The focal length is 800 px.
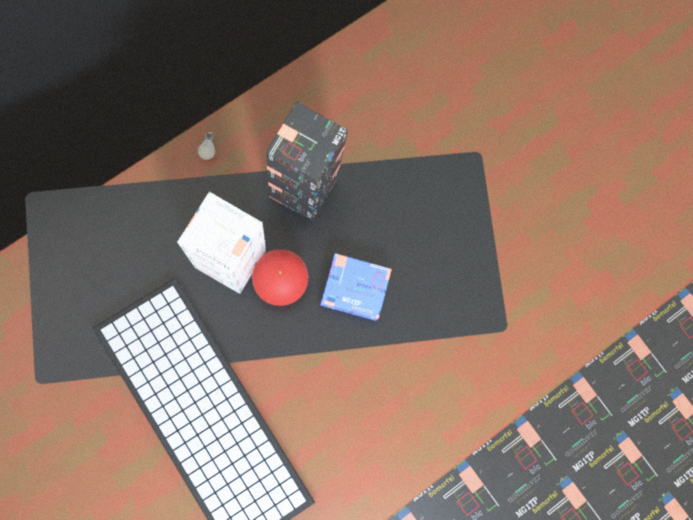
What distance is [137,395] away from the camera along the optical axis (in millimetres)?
1065

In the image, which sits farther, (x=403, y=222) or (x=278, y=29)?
(x=278, y=29)

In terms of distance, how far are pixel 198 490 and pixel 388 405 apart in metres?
0.278

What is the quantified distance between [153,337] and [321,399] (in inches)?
9.58

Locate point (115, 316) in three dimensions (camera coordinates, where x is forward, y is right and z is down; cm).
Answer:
(108.1, -31.3, 7.7)

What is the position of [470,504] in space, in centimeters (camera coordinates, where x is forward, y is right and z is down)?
(186.3, 29.0, 57.1)

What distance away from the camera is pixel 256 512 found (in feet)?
3.439

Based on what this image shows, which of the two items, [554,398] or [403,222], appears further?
[554,398]

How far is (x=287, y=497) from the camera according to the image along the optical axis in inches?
41.62

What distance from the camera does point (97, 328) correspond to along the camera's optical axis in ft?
3.532

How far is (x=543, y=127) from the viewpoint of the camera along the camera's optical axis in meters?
1.190

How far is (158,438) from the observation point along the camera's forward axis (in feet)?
3.476

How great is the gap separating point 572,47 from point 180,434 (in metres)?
0.808

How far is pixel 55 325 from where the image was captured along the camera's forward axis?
108.7 cm

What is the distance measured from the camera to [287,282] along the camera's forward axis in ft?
3.451

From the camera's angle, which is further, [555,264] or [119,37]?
[119,37]

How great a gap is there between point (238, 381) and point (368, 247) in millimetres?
261
